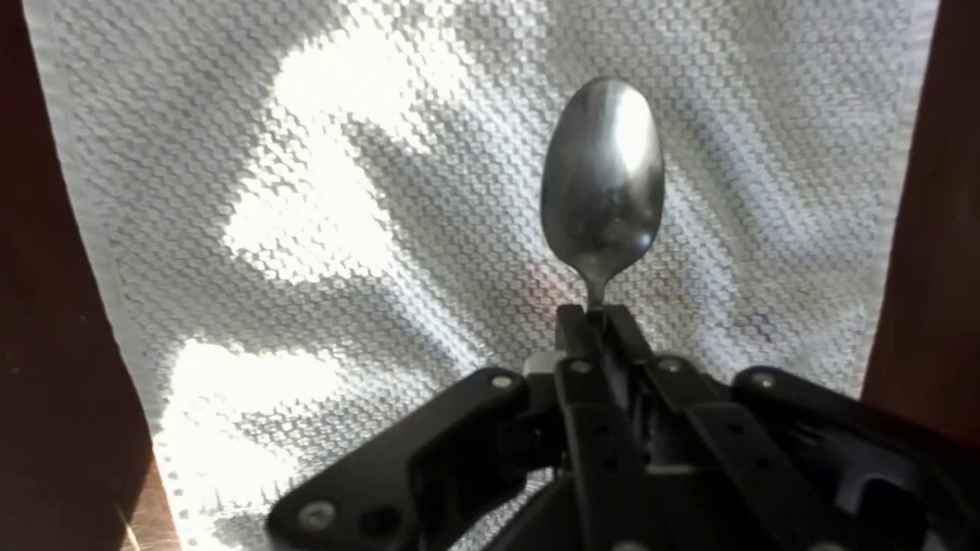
teleop here, will the spoon at [602, 173] fit between the pads at 1.6 cm open? (yes/no) No.
What is the length of the spoon at [602, 173] at its widest or tallest, whichever is longer? Probably 6.2 cm.
How much distance lies between the towel at [460, 200] and the spoon at [602, 173], point to point? Close to 6.1 cm.
